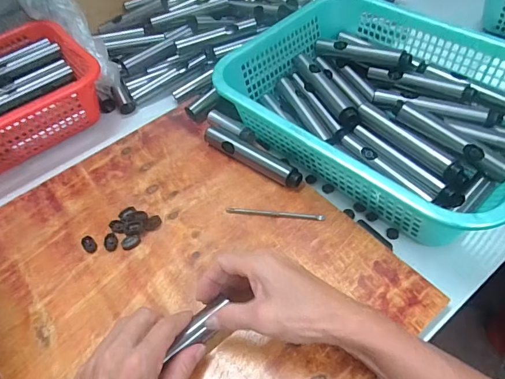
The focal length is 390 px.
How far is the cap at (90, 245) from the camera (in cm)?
46.5
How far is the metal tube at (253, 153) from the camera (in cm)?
51.4
